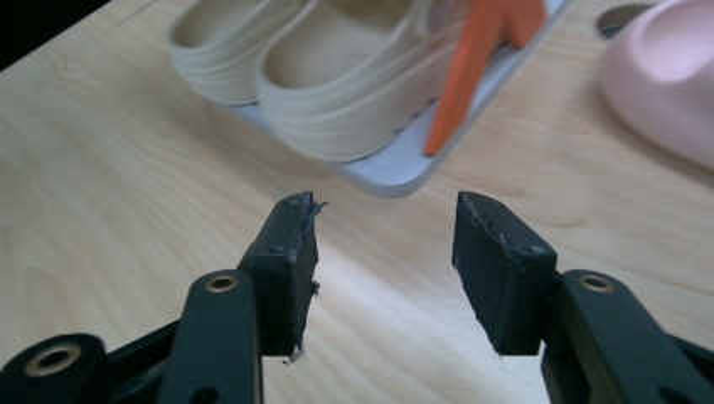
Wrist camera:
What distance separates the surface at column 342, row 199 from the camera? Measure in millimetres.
About 224 mm
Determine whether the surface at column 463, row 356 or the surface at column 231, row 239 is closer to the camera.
The surface at column 463, row 356
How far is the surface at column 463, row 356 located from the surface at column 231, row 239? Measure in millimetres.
About 147 mm
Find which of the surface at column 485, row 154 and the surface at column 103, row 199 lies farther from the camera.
The surface at column 103, row 199
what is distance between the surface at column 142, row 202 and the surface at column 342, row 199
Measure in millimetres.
About 149 mm
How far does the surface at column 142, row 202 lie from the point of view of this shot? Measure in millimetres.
About 260 mm
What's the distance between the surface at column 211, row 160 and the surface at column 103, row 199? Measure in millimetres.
About 87 mm
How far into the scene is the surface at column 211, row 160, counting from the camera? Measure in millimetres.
About 268 mm
